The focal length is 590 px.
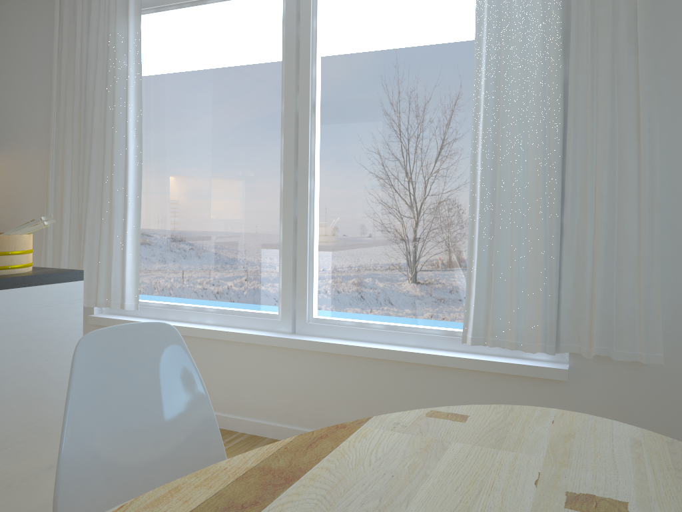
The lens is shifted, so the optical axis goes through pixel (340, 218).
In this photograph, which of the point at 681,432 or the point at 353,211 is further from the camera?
the point at 353,211

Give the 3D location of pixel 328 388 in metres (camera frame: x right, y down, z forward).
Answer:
(-0.07, 0.85, 2.97)

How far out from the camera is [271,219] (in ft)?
10.5

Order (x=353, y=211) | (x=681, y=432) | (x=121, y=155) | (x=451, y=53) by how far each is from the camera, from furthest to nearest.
(x=121, y=155), (x=353, y=211), (x=451, y=53), (x=681, y=432)

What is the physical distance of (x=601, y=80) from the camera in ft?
7.83

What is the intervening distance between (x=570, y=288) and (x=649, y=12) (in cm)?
114

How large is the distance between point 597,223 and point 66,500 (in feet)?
6.72

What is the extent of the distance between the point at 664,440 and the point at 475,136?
1.67 metres

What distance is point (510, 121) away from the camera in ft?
8.28

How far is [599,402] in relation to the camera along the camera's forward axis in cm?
245

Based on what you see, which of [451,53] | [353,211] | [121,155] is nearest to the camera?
[451,53]

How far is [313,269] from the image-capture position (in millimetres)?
3090

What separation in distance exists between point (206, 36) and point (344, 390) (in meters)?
2.11

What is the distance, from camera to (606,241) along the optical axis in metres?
2.35

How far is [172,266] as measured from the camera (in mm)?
3494

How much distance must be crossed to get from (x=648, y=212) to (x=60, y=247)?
10.4 feet

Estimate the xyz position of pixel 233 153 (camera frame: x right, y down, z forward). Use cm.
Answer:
(-61, -37, 332)

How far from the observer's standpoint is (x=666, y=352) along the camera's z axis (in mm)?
2355

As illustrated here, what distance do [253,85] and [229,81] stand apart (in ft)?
0.54

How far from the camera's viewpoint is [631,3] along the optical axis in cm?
236

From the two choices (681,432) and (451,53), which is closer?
(681,432)

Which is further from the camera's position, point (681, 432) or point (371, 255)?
point (371, 255)

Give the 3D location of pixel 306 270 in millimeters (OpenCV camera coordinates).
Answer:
(-180, 270, 3087)
